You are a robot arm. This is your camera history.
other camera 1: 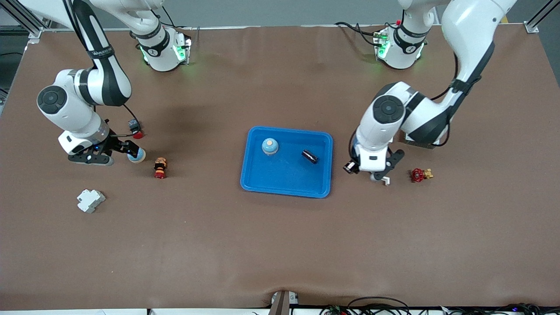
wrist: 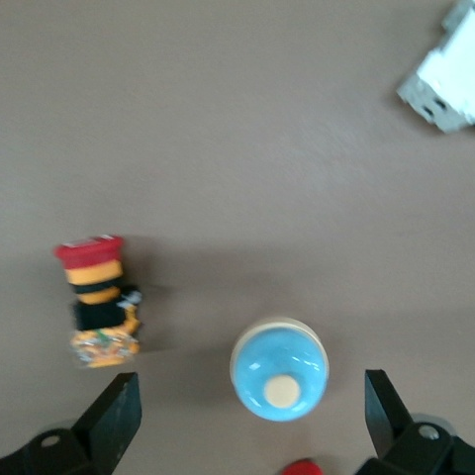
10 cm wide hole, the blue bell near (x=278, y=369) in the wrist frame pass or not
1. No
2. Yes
2
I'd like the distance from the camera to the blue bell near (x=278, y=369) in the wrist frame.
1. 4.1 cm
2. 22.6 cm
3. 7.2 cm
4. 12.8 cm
2
